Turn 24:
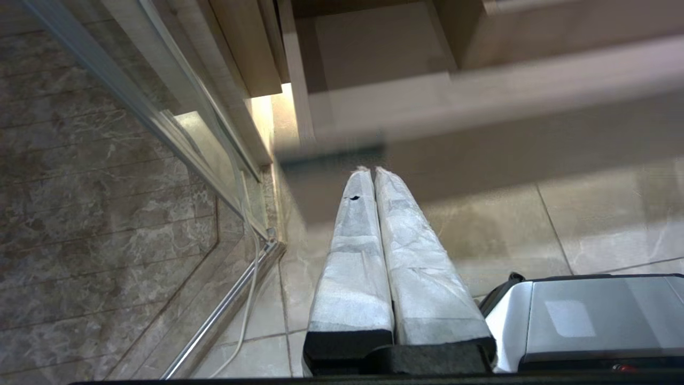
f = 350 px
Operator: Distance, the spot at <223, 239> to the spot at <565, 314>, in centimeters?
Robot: 59 centimetres
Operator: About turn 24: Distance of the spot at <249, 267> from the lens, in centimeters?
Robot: 67 centimetres
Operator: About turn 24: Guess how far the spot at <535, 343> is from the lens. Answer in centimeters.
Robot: 42 centimetres
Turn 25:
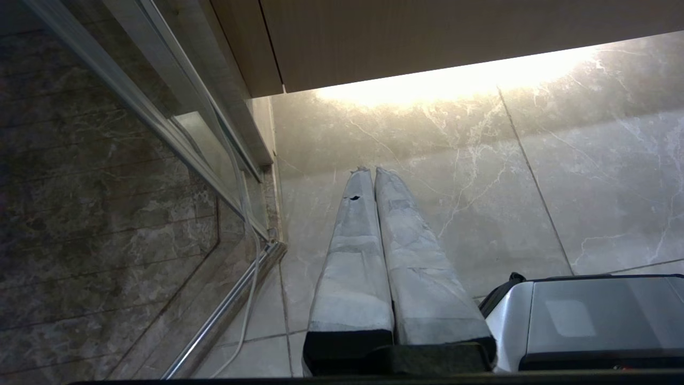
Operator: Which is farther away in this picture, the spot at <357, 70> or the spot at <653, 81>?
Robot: the spot at <653, 81>
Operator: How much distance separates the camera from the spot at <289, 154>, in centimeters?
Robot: 81 centimetres
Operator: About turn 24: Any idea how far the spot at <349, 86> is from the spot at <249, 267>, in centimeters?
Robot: 38 centimetres
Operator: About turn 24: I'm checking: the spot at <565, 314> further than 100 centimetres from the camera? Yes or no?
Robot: no
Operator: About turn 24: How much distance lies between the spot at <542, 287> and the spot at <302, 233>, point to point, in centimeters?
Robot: 45 centimetres
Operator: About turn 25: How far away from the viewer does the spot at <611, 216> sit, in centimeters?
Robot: 72 centimetres
